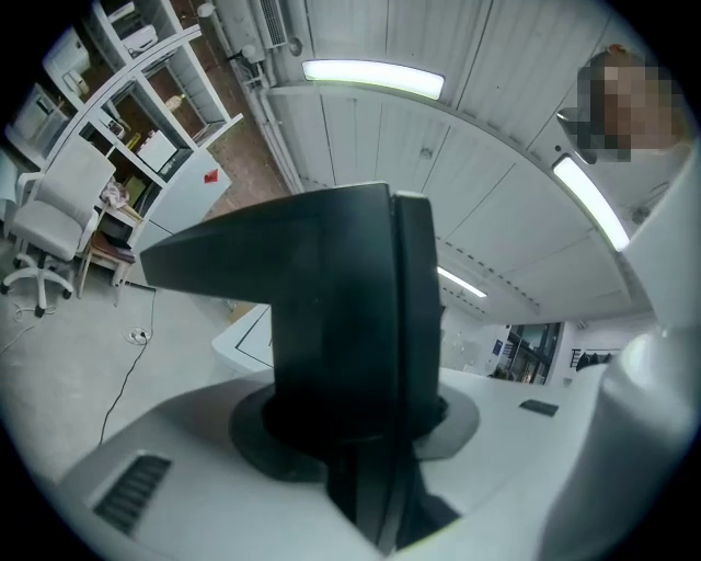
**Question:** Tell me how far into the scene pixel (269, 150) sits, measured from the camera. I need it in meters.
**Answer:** 2.2 meters.

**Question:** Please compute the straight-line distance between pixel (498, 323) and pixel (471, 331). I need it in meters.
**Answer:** 1.0 meters.

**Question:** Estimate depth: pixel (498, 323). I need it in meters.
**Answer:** 3.9 meters.

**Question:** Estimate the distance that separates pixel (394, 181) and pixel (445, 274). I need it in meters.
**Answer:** 1.9 meters.

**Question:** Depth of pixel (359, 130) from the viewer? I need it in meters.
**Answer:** 1.7 meters.

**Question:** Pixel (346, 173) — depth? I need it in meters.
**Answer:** 2.5 meters.

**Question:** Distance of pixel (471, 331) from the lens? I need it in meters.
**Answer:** 4.1 meters.

